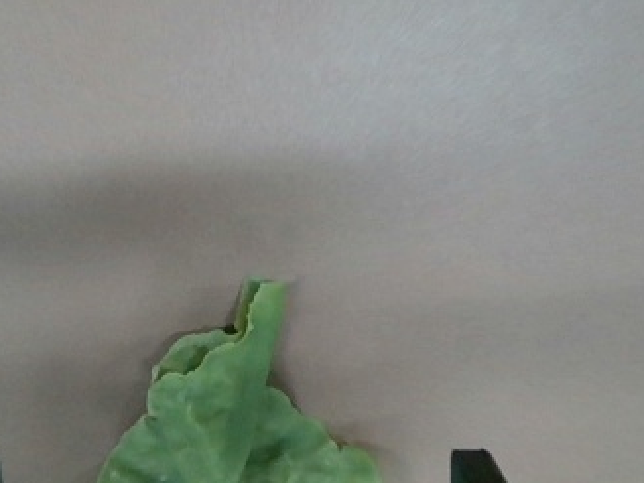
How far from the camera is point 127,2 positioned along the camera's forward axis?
9.65 inches

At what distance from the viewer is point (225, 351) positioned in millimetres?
256

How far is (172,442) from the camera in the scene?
263 mm

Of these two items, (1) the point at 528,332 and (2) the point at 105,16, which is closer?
(2) the point at 105,16

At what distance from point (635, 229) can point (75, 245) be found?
0.190 m

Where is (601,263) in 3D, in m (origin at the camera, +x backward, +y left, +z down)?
(-0.265, -0.094, 0.007)

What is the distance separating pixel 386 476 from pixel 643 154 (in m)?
0.140

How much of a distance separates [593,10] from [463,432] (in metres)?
0.149

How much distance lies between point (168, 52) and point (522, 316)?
0.149 meters

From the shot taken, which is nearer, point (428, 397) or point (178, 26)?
point (178, 26)

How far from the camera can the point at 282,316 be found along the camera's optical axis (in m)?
0.259

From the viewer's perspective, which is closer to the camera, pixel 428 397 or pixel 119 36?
pixel 119 36

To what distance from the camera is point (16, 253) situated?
25.6 centimetres

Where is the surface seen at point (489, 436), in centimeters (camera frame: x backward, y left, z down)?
(-27.2, -5.7, 6.7)

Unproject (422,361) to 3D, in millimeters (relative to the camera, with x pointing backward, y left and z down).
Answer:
(-267, -34, 41)

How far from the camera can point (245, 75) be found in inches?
9.85

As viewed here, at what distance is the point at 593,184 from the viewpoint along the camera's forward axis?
10.25 inches

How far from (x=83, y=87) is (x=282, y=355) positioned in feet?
0.372

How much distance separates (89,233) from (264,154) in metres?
0.065

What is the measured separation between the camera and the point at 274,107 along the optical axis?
25.2cm

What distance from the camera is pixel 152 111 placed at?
9.87 inches
